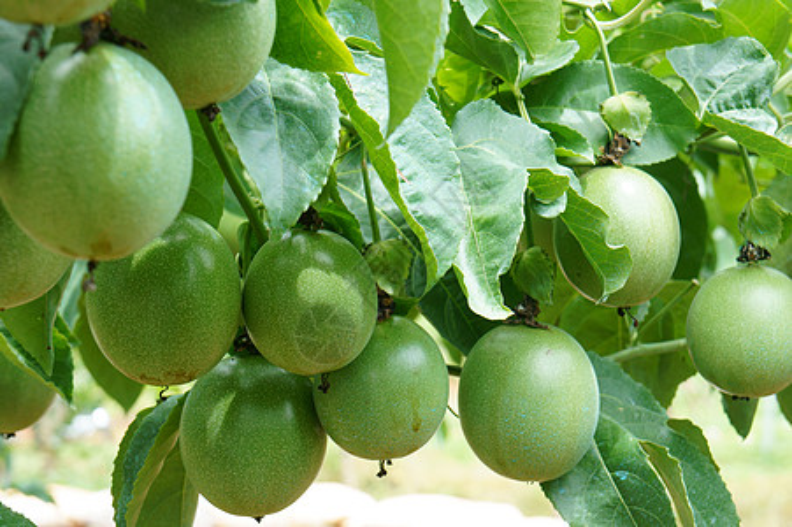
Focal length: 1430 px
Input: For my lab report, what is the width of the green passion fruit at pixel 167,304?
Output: 6.2 cm.
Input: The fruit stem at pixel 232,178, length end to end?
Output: 6.2 cm.
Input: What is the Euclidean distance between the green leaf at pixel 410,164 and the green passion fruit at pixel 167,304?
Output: 11.4 cm.
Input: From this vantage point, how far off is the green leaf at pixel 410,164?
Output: 57.0 cm.
